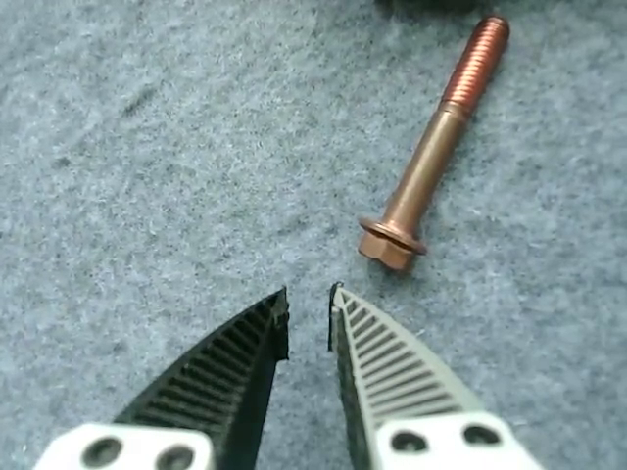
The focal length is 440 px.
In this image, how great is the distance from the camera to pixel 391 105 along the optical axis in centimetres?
13.4

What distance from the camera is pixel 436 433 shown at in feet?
0.24

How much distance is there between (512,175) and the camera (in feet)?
0.41

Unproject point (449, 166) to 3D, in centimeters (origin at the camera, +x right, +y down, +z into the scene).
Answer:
(3.9, -2.0, 12.8)

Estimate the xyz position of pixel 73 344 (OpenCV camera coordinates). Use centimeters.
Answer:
(-8.9, 4.0, 16.5)

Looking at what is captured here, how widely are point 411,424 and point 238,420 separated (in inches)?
1.29

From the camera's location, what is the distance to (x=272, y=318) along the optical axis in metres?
0.12

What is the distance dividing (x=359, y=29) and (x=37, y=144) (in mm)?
129

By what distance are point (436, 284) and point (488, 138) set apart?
0.145 feet

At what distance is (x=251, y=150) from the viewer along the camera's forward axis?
0.15 metres

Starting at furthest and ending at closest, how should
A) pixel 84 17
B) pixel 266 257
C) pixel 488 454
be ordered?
pixel 84 17
pixel 266 257
pixel 488 454

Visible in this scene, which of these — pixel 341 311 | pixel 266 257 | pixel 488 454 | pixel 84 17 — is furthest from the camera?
pixel 84 17

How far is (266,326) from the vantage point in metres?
0.11

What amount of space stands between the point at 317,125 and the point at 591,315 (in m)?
0.09

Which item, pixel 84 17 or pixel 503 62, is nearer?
pixel 503 62

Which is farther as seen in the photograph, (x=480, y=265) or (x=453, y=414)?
(x=480, y=265)

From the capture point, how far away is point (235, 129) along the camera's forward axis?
0.15m

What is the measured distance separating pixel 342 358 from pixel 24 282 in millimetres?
137

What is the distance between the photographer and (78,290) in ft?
0.54

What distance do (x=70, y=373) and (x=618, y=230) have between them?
0.18m

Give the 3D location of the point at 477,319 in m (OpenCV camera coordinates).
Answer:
(0.047, 0.024, 0.125)

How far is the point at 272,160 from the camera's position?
5.66 inches

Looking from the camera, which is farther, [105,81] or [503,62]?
[105,81]
